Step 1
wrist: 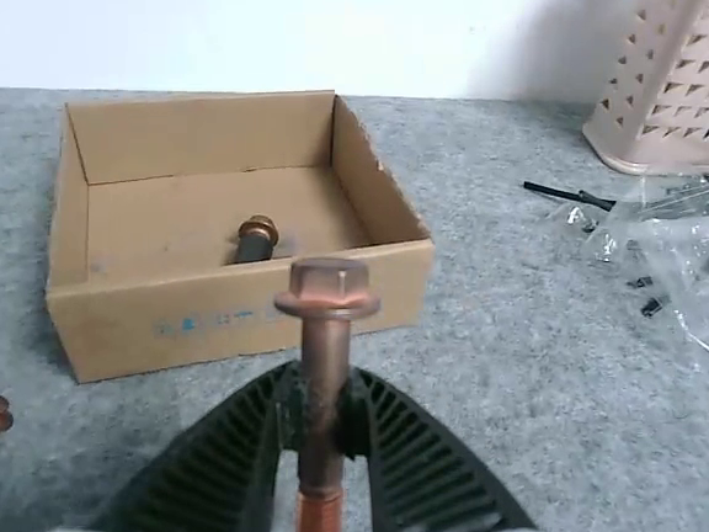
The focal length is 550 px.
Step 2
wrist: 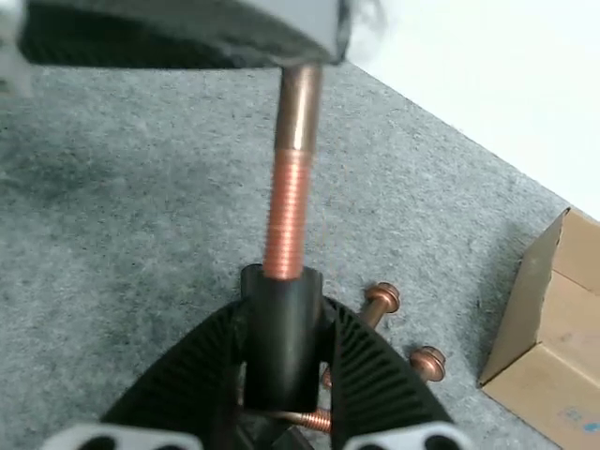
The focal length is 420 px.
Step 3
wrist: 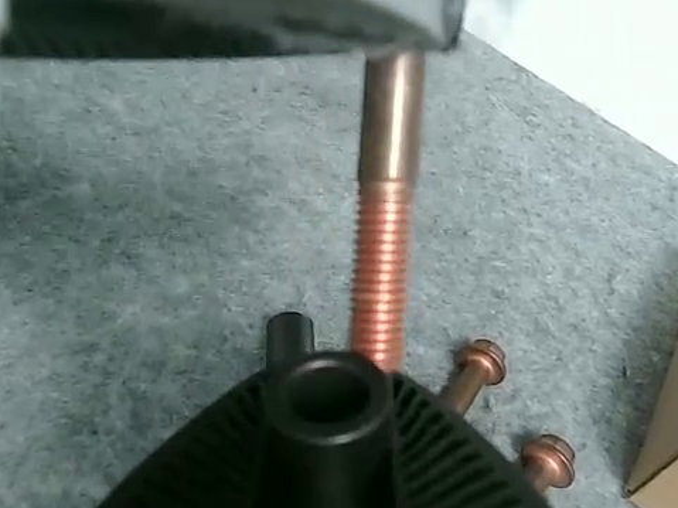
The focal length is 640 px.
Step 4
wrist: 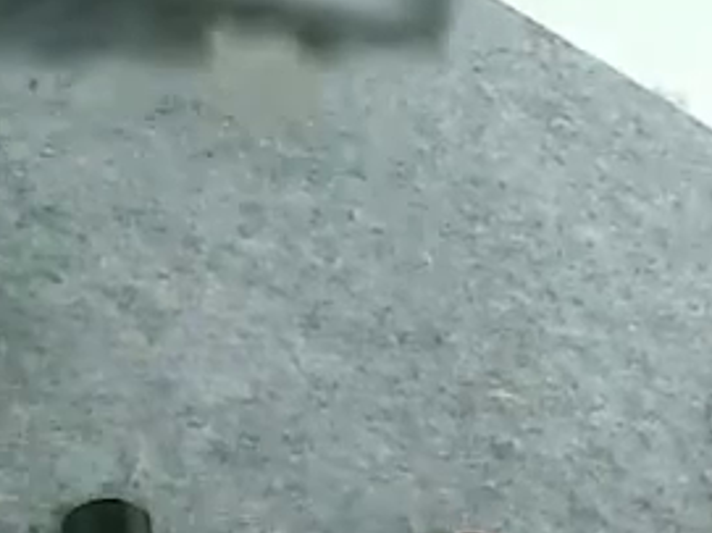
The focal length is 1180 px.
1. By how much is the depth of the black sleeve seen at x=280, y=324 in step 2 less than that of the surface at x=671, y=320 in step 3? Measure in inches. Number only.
8.1
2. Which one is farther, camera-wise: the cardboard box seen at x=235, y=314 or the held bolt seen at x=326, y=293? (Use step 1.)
cardboard box
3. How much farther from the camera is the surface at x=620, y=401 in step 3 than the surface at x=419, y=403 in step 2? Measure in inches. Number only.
7.0
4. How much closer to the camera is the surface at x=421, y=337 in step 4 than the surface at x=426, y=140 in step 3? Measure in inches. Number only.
2.0
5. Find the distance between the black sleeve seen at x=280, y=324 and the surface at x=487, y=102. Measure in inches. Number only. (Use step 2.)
16.1
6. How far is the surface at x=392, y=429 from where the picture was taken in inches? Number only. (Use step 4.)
11.3
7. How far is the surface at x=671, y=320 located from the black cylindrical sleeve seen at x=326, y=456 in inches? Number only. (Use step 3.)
10.8
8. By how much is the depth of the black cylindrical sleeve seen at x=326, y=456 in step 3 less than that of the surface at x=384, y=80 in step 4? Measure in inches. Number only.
13.1
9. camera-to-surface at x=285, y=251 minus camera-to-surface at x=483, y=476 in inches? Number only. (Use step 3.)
7.3
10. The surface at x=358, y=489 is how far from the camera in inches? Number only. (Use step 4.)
10.5
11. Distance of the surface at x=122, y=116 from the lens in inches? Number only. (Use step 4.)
14.1
